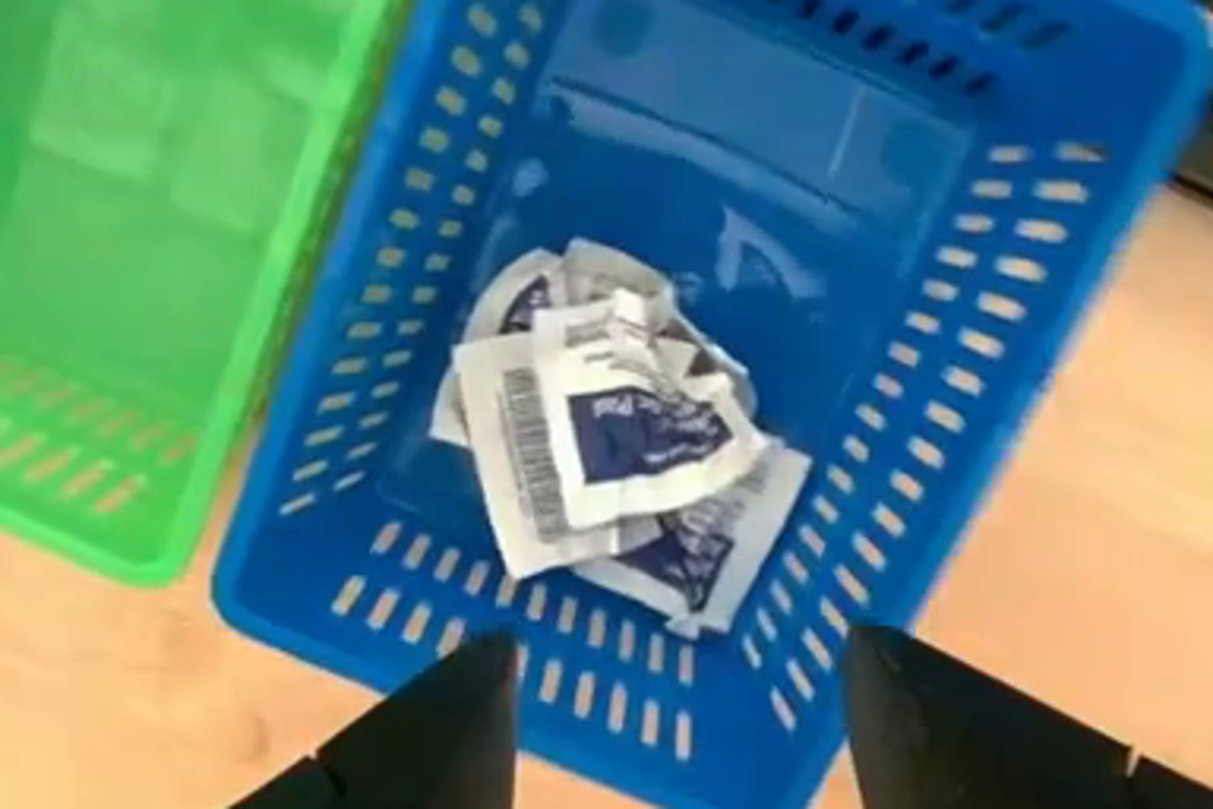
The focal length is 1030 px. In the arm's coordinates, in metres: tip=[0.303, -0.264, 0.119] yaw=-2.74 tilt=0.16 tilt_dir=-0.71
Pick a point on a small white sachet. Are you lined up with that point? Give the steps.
Small white sachet: at (690, 570)
Where the gripper would land: (664, 486)
Error right in the picture ≈ 0.006 m
Error up in the picture ≈ -0.023 m
Picture right, in the arm's axes = (cos(yaw), sin(yaw)) = (cos(-2.74), sin(-2.74)) = (-0.920, -0.391)
Picture up, in the arm's axes = (-sin(yaw), cos(yaw)) = (0.391, -0.920)
Move = error right × picture right + error up × picture up = 0.006 × (-0.920, -0.391) + (-0.023) × (0.391, -0.920) = (-0.015, 0.019) m
New position = tip + move = (0.303, -0.264) + (-0.015, 0.019) = (0.288, -0.245) m
Distance to move = √((-0.015)² + 0.019²) = 0.024 m
Lined up (within 0.02 m)? 0.024 ≥ 0.02, so no
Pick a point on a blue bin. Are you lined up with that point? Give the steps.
Blue bin: at (860, 112)
Where the gripper would land: (664, 486)
Error right in the picture ≈ 0.038 m
Error up in the picture ≈ 0.072 m
Picture right, in the arm's axes = (cos(yaw), sin(yaw)) = (cos(-2.74), sin(-2.74)) = (-0.920, -0.391)
Picture up, in the arm's axes = (-sin(yaw), cos(yaw)) = (0.391, -0.920)
Move = error right × picture right + error up × picture up = 0.038 × (-0.920, -0.391) + 0.072 × (0.391, -0.920) = (-0.007, -0.081) m
New position = tip + move = (0.303, -0.264) + (-0.007, -0.081) = (0.296, -0.345) m
Distance to move = √((-0.007)² + (-0.081)²) = 0.081 m
Lined up (within 0.02 m)? 0.081 ≥ 0.02, so no
